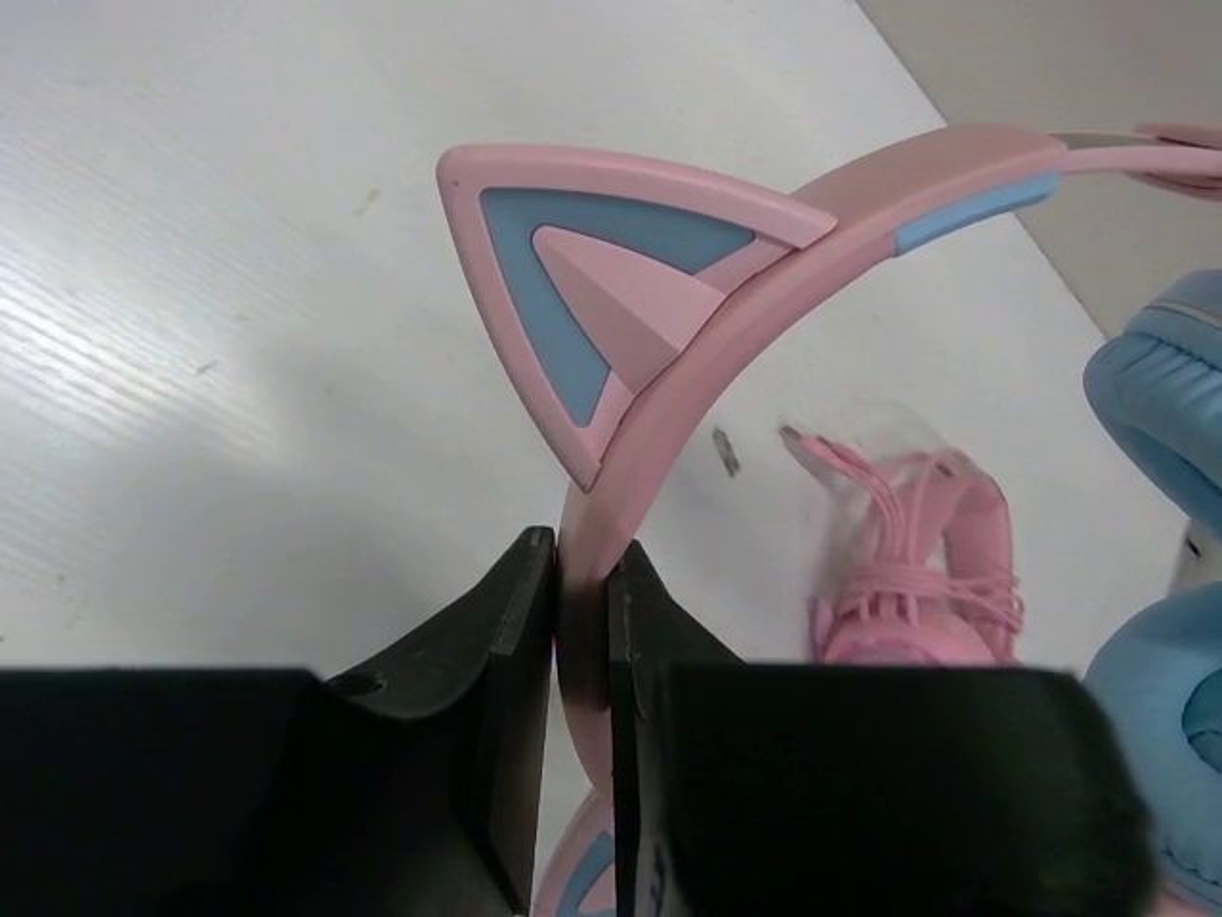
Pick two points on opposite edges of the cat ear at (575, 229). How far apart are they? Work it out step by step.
Real size ≈ 3.7 cm
Endpoints: (487, 145), (691, 338)
Apparent size = √((691 − 487)² + (338 − 145)²) = 281 px
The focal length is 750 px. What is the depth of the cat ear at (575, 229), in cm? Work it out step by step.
Distance from the camera = focal length × real size ÷ apparent size = 750 × 3.7 ÷ 281 = 9.9 cm
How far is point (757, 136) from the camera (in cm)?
45.4
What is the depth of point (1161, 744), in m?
0.16
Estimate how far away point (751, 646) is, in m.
0.46
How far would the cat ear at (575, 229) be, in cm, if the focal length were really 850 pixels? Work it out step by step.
Distance from the camera = focal length × real size ÷ apparent size = 850 × 3.7 ÷ 281 = 11.2 cm
